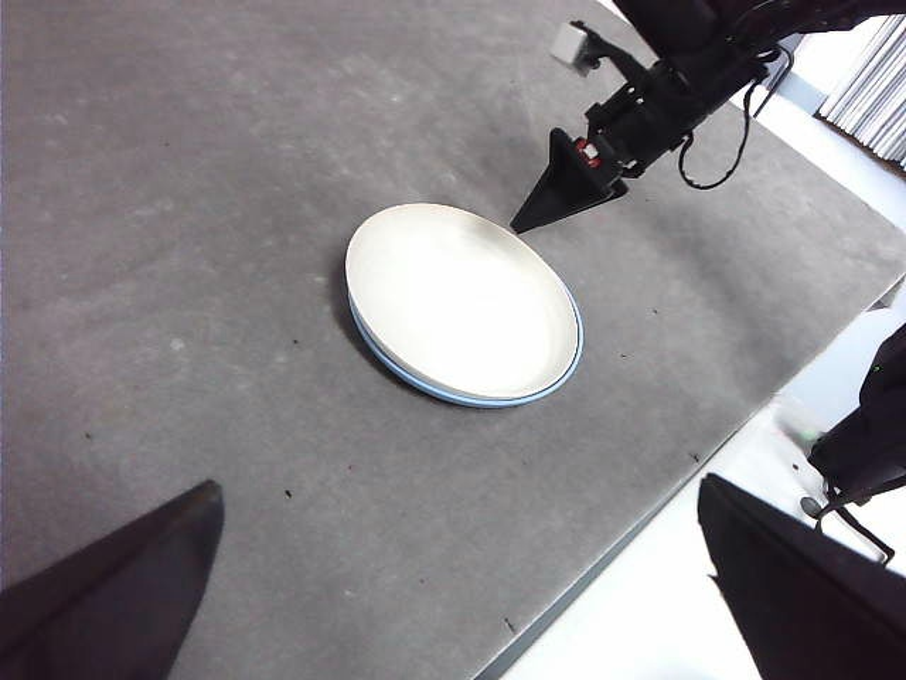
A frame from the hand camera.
distance camera to the white plate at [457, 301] (cm)	54.0
sideways move to the white plate (cm)	0.6 left
